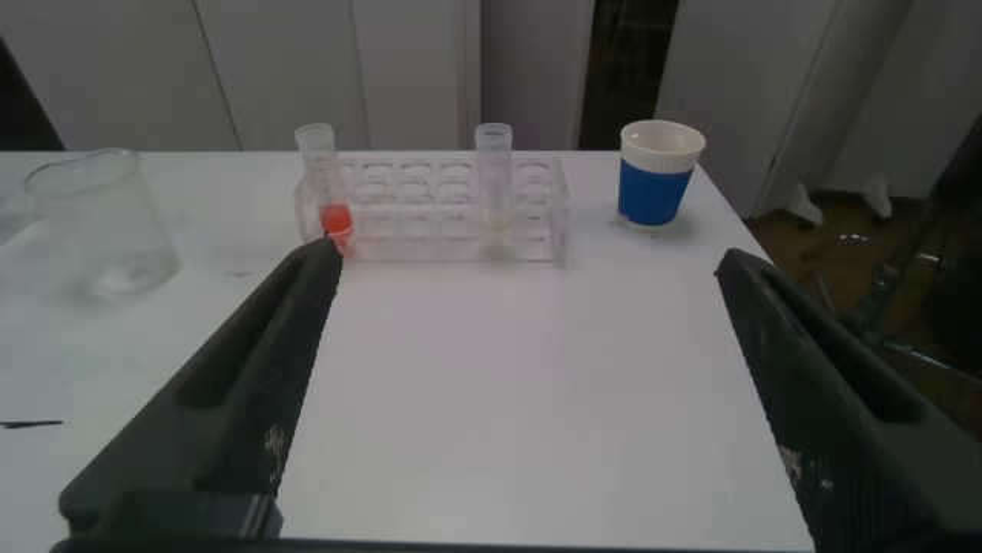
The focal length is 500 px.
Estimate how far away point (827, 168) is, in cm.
185.8
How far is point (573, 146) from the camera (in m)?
1.325
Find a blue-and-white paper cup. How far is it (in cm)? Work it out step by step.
Position in the image: (663, 145)
Edge pixels: (659, 225), (664, 121)
Apparent size = √((664 - 659)² + (225 - 121)²) = 104 px
Real size ≈ 10.3 cm
Depth = focal length · real size / apparent size = 500 · 10.3 / 104 = 49.5 cm
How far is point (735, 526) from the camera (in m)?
0.283
